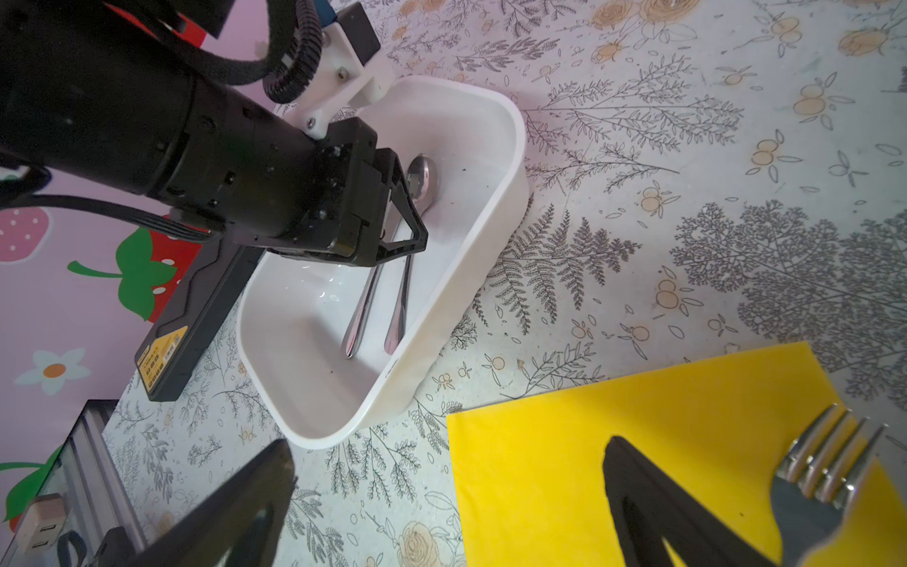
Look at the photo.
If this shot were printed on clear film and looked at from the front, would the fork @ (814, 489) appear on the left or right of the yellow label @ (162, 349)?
right

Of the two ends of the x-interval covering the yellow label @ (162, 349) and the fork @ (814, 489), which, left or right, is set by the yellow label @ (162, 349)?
left

